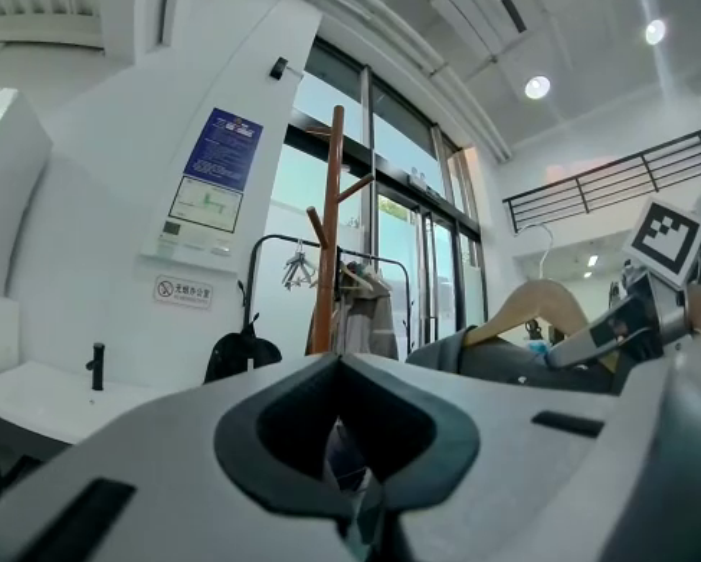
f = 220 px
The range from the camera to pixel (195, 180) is 782 millimetres.
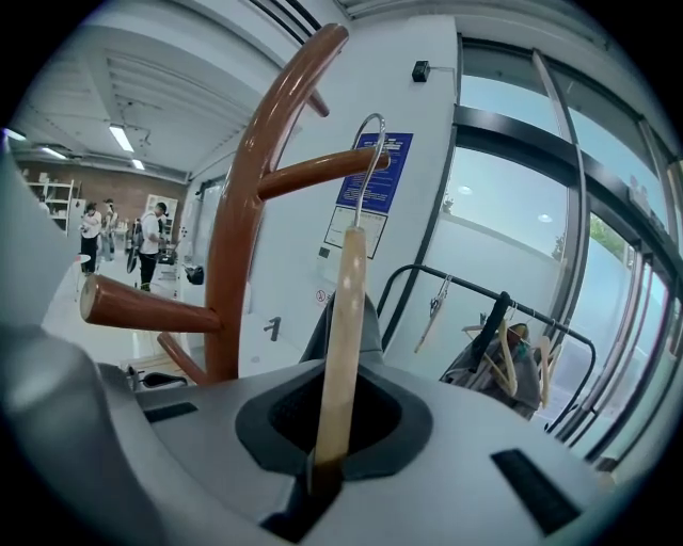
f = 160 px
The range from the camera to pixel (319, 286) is 914 millimetres.
